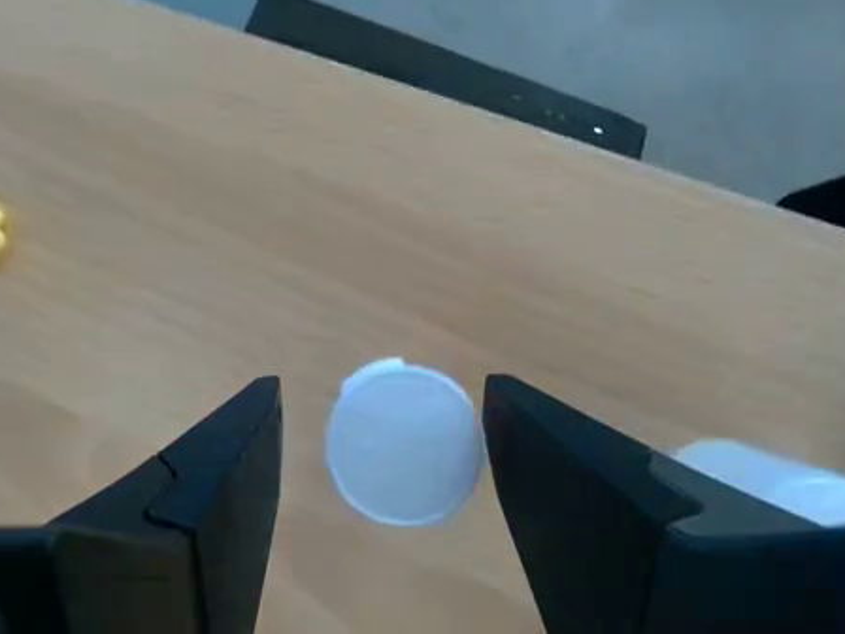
How far is the white cap @ (x=404, y=429) from my fingertips, in inches? Number only.
0.5
